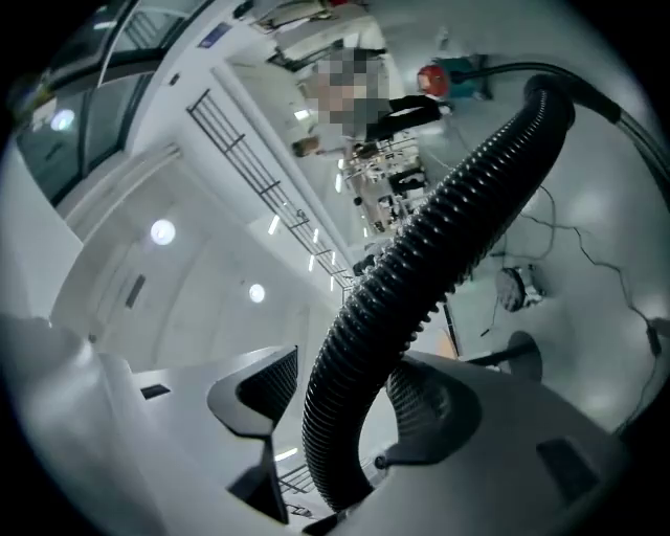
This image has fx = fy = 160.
How far back from the lens is pixel (308,243)?
A. 5.2 m
B. 3.7 m
C. 7.3 m

A. 5.2 m

Pixel (250,216) and pixel (249,153): which of them is farther from the lens?
A. pixel (249,153)
B. pixel (250,216)

B. pixel (250,216)

What's the distance to pixel (283,215) from the camera position?
A. 2.6 m
B. 6.8 m
C. 4.2 m
D. 1.6 m

C. 4.2 m

Could you estimate how far pixel (214,181) is from the camera?
A. 3.2 m
B. 1.7 m
C. 0.9 m

A. 3.2 m

